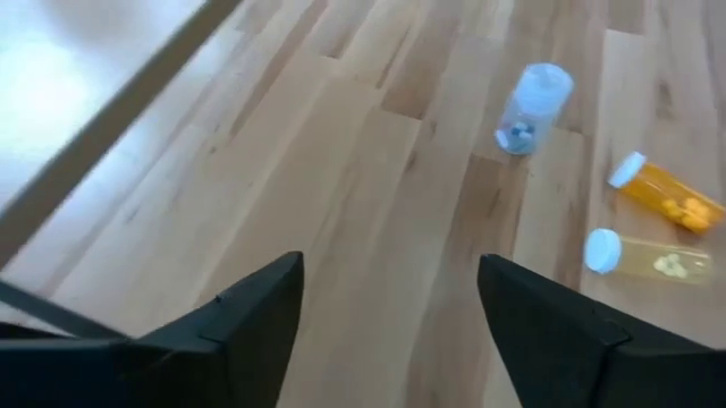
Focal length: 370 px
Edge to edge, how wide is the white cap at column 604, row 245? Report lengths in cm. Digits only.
2

